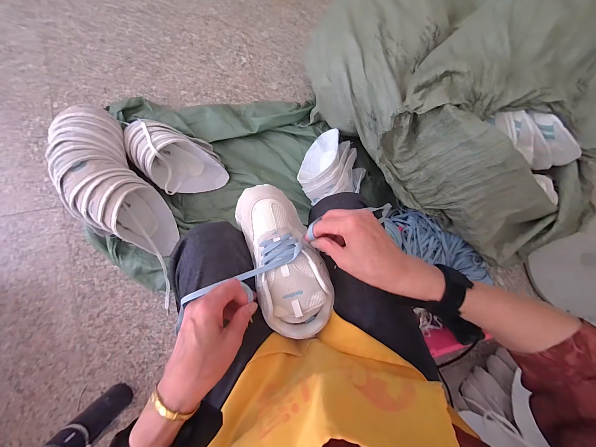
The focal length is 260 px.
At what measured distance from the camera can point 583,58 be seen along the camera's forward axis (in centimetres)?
59.7

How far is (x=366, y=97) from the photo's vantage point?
69.1 cm

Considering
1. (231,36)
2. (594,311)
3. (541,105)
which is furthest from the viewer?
(594,311)

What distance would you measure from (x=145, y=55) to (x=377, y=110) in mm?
761

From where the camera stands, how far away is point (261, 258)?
37.5 centimetres

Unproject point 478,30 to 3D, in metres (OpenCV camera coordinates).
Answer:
(0.414, -0.444, 0.594)

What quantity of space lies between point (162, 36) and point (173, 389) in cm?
104.1

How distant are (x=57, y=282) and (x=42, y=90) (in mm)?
587

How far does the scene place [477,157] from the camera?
0.538 m

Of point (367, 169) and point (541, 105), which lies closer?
point (541, 105)

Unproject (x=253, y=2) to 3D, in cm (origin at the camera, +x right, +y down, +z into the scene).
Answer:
(-15.6, -78.1, 91.2)

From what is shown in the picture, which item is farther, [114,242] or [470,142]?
[114,242]

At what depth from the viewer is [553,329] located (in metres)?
0.253

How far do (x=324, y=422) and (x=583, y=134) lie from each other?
92.6 centimetres

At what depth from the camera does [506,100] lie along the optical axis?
1.874 ft

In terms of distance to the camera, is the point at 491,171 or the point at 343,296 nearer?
the point at 343,296

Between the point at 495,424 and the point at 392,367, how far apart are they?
0.603 m

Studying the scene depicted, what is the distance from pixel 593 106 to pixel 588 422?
797mm

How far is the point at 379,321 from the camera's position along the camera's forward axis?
365 millimetres

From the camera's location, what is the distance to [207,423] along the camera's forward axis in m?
0.281

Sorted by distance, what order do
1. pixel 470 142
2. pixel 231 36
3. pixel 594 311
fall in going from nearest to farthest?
pixel 470 142 < pixel 231 36 < pixel 594 311

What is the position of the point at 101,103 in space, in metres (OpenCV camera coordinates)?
(-0.607, -0.371, 0.798)

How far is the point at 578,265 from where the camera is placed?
3.312 ft
